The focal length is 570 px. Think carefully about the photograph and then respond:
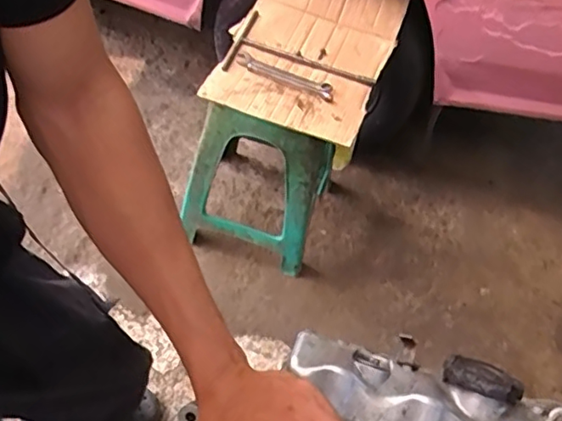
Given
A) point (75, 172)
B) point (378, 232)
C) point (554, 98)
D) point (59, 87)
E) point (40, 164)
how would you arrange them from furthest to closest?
point (378, 232)
point (40, 164)
point (554, 98)
point (75, 172)
point (59, 87)

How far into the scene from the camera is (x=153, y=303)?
1.421ft

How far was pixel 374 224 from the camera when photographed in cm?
155.0

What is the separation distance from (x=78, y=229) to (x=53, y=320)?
2.851ft

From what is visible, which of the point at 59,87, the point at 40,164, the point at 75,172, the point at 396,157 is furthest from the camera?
the point at 396,157

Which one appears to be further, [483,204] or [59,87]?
[483,204]

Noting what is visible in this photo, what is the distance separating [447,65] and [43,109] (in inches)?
42.21

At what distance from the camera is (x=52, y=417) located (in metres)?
0.716

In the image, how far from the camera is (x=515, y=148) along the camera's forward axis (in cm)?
172.3

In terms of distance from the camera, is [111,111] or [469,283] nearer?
[111,111]

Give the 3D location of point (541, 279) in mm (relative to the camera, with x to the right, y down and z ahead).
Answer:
(684, 182, 1508)

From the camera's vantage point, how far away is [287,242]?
51.86 inches

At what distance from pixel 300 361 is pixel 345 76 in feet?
2.635

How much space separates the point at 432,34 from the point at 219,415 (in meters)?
1.030

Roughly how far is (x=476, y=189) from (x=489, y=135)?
17.7 cm

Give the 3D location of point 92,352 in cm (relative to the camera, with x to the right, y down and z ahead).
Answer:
(-23.2, 17.4, 70.3)

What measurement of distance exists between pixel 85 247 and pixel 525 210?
122.6 cm

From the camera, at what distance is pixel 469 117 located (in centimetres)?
175.4

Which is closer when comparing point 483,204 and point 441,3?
point 441,3

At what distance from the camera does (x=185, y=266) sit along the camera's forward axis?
16.95 inches

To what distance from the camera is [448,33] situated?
1.205 m

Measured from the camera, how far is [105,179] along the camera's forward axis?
394mm

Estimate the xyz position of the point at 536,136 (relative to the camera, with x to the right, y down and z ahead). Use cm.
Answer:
(76.8, -22.3, 172.1)
